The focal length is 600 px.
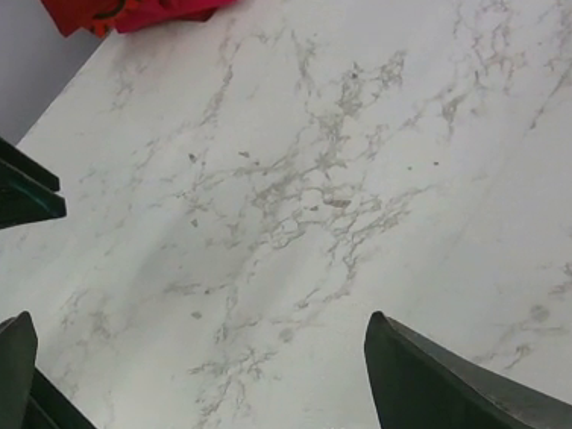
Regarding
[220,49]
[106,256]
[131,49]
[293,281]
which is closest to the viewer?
[293,281]

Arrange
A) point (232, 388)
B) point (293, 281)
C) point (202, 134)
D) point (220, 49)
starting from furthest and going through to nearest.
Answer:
point (220, 49)
point (202, 134)
point (293, 281)
point (232, 388)

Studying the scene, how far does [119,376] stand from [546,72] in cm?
47.9

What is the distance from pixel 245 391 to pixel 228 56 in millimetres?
415

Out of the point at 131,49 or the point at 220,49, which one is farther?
the point at 131,49

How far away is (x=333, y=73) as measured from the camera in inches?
25.75

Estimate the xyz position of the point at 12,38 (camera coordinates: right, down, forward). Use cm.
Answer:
(-37.9, -24.6, 79.3)

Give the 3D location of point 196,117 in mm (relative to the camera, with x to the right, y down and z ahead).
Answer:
(-105, -113, 691)

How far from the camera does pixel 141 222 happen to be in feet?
2.086

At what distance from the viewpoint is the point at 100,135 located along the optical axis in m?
0.737

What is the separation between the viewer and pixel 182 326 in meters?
0.549

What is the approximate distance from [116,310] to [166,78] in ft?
1.042

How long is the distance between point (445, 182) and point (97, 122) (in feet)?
1.457

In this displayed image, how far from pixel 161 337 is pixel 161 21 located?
46.7 cm

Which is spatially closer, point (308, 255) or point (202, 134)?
point (308, 255)

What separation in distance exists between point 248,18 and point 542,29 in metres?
0.333

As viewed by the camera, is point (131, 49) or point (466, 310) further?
point (131, 49)

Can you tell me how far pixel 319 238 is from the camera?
0.552 metres

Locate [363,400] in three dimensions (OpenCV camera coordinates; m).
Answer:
(0.059, 0.145, 0.462)

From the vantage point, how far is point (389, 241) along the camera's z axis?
527mm

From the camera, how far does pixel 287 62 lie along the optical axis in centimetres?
68.7

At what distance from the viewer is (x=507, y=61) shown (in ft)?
1.925

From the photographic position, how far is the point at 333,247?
1.779 feet
